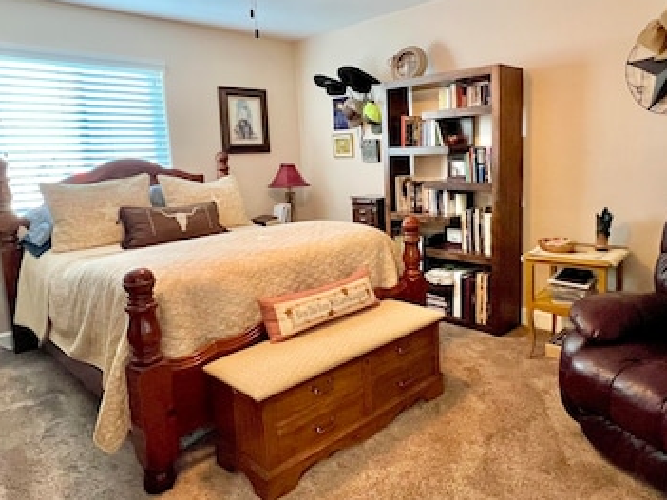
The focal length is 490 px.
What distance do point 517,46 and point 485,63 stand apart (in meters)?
0.26

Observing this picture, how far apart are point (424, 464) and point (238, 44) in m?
3.93

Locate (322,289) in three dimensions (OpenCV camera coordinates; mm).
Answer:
(-35, 184, 2403)

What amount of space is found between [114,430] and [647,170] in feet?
9.85

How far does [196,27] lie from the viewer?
14.0 ft

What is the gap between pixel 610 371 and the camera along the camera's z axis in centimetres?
179

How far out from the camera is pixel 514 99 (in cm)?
310

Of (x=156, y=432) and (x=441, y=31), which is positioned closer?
(x=156, y=432)

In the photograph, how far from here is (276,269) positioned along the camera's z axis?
238cm

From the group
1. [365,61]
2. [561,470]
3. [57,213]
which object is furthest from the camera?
[365,61]

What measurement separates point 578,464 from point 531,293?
1153 mm

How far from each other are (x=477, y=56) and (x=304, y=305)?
2291 millimetres

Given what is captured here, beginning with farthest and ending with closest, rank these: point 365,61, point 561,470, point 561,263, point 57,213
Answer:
point 365,61, point 57,213, point 561,263, point 561,470

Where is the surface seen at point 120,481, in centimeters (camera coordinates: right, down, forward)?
(-83, 92, 214)

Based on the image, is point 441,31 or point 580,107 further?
point 441,31

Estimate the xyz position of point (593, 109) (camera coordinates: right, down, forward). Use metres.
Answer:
(1.64, -0.88, 2.83)

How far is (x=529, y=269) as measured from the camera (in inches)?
114

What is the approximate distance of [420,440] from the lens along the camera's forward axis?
2196 mm

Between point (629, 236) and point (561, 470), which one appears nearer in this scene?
point (561, 470)

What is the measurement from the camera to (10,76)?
11.7 feet

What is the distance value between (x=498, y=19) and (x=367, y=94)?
1313 mm

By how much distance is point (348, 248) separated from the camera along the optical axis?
270 centimetres

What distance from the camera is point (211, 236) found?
3215mm
